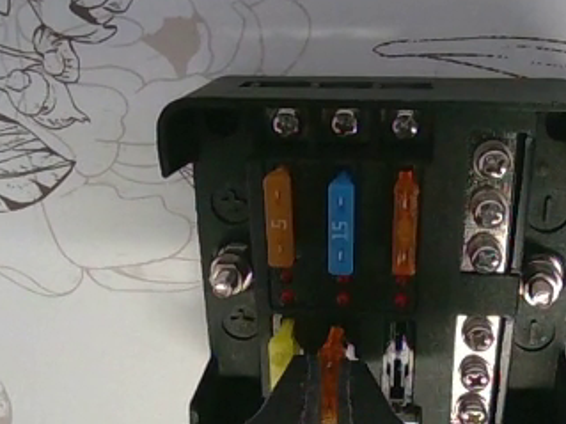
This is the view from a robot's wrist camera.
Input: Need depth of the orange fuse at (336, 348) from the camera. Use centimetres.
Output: Close to 15 centimetres.
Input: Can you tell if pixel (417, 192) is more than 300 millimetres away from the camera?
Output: No.
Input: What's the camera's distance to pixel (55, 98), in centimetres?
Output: It's 17 centimetres away.
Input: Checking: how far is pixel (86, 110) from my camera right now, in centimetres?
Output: The depth is 17 centimetres.
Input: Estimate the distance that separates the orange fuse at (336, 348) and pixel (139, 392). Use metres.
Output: Somewhere around 0.08 metres.
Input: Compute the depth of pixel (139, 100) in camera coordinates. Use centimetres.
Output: Somewhere near 17 centimetres.
